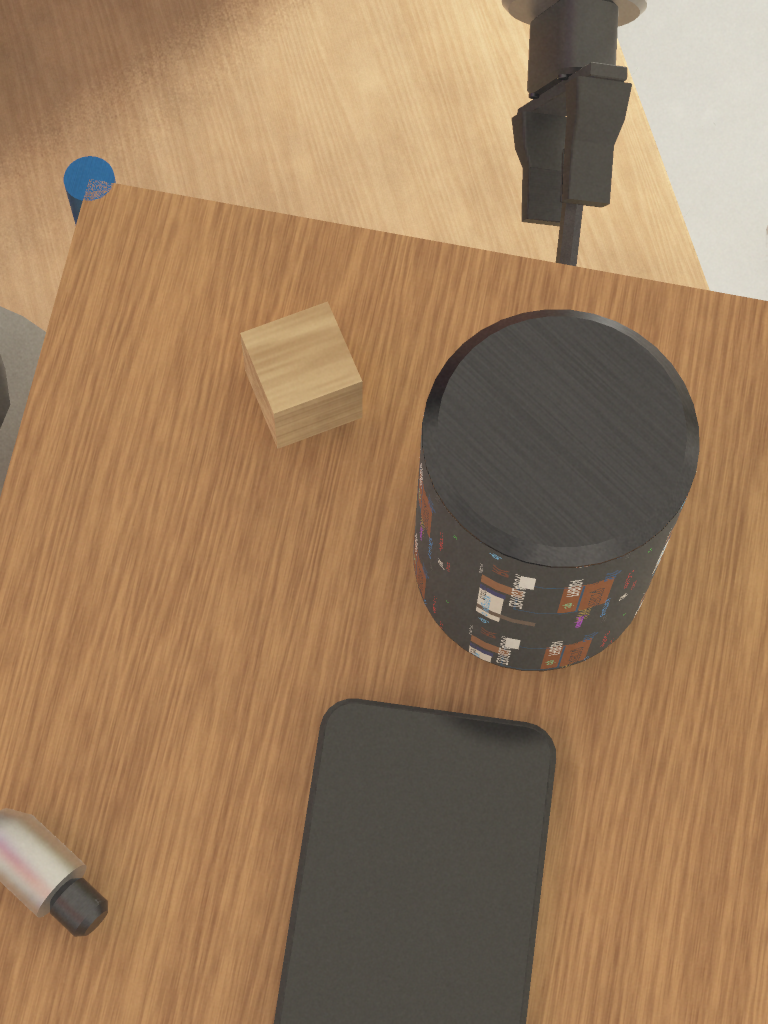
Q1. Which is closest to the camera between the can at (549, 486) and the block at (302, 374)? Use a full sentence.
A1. Of the can at (549, 486) and the block at (302, 374), the one in front from the camera's view is the can.

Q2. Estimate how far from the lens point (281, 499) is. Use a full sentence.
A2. Point (281, 499) appears at a camera distance of 65.2 centimeters.

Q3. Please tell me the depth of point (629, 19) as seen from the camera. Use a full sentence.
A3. The range from the camera to point (629, 19) is 91.4 centimeters.

